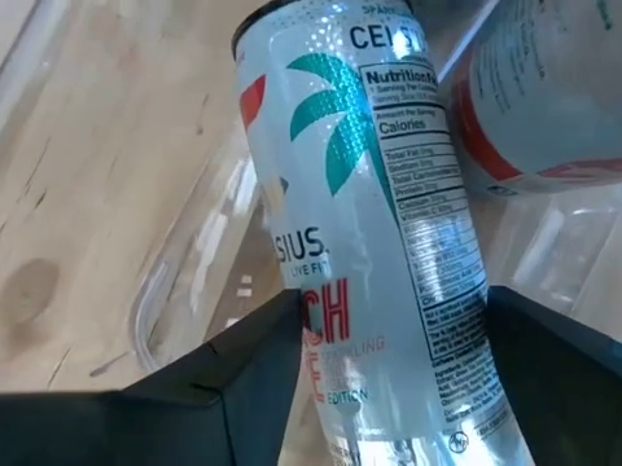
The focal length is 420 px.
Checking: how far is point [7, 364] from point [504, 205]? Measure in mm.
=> 179 mm
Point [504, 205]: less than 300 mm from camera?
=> yes
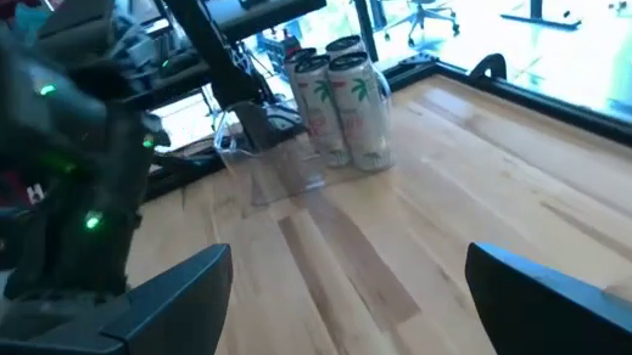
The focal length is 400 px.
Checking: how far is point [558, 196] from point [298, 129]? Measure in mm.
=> 446 mm
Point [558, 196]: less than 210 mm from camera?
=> no
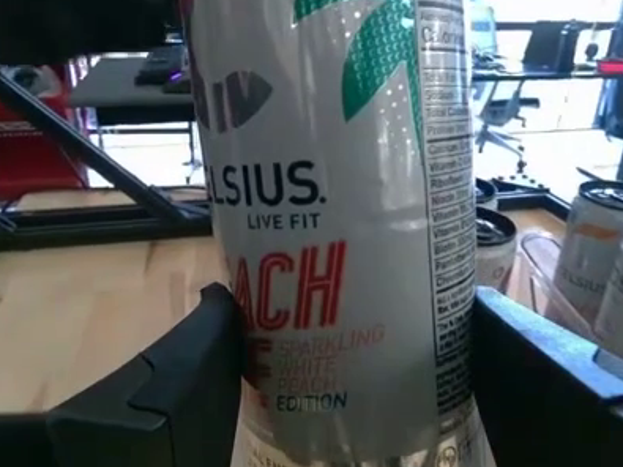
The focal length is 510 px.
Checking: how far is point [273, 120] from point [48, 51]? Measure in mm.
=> 102 mm
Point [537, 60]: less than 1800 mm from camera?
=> no
